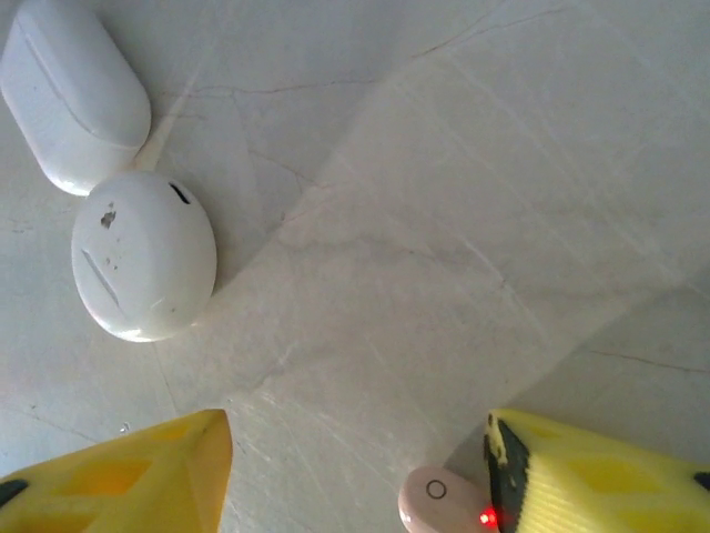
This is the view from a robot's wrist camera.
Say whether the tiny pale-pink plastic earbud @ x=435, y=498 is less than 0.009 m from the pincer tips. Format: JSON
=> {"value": false}
